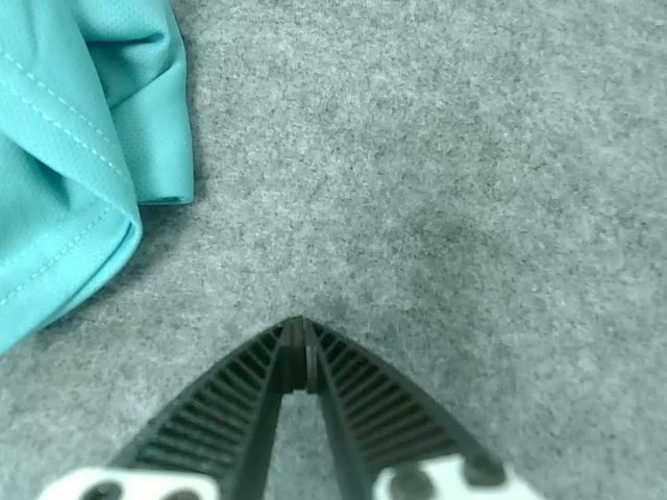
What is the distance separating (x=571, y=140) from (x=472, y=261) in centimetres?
6.8

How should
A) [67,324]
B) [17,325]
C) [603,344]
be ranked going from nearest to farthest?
1. [17,325]
2. [67,324]
3. [603,344]

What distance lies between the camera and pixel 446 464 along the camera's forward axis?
74 mm

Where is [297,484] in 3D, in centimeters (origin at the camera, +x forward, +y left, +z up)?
(14.1, 1.0, -7.0)

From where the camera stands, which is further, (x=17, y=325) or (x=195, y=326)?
(x=195, y=326)

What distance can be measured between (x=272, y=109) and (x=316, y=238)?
51 millimetres

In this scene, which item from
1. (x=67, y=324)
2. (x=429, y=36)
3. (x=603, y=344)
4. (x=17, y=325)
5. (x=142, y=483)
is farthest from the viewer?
(x=429, y=36)

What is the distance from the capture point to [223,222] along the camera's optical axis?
6.32 inches

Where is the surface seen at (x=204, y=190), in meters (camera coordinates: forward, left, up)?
(0.162, 0.044, 0.021)

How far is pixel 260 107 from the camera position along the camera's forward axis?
17.3 centimetres

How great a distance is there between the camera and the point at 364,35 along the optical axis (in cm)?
18.8

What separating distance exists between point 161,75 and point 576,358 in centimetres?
17.3

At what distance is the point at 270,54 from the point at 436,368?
12.9 cm

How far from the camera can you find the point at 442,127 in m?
0.182

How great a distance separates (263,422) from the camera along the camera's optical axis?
9.4 centimetres

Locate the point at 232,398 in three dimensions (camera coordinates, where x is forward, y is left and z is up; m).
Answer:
(0.097, 0.020, -0.030)

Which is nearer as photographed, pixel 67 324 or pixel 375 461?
pixel 375 461

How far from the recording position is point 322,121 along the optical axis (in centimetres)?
17.6

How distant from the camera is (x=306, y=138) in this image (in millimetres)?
173

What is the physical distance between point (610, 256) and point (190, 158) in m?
0.157

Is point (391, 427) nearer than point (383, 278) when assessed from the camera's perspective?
Yes

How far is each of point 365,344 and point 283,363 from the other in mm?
48

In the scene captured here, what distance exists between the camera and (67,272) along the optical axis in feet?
0.423
